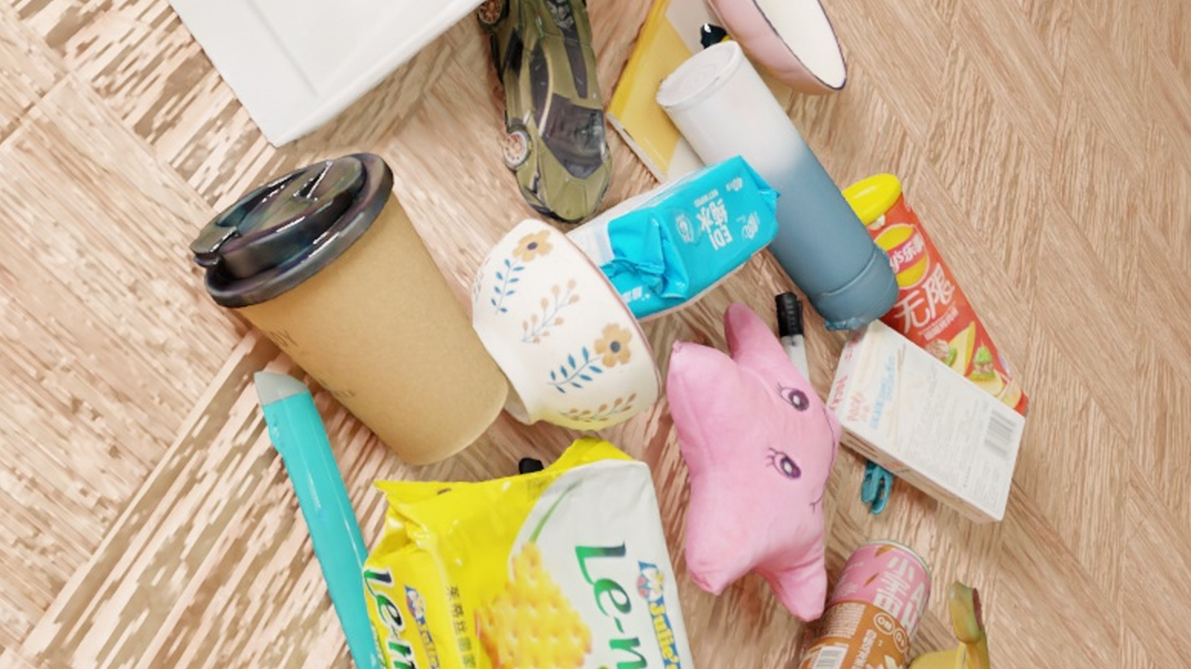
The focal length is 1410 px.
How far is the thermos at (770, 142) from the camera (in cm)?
94.2
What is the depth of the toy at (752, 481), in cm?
81.9
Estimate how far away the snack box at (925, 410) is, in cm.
99.7
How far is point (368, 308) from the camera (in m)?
0.578
